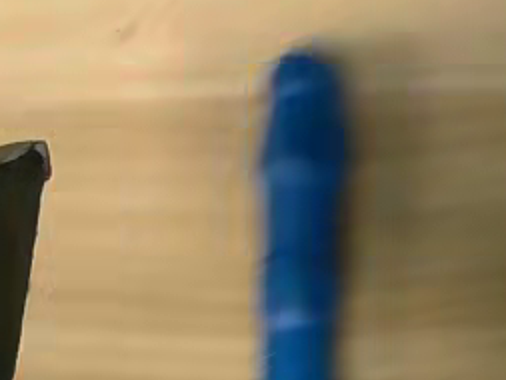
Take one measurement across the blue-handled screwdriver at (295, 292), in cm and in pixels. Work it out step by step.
Real size ≈ 1.9 cm
Edge pixels: (259, 292), (341, 294)
Size in the image = √((341 − 259)² + (294 − 292)²) = 82 px
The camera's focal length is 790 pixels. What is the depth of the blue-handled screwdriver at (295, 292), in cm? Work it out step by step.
Depth = focal length × real size ÷ size in the image = 790 × 1.9 ÷ 82 = 18.3 cm
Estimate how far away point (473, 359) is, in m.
0.171
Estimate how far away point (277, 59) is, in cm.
20.9
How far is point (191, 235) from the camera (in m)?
0.194
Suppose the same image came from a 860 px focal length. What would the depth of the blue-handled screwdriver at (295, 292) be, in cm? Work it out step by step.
Depth = focal length × real size ÷ size in the image = 860 × 1.9 ÷ 82 = 19.9 cm
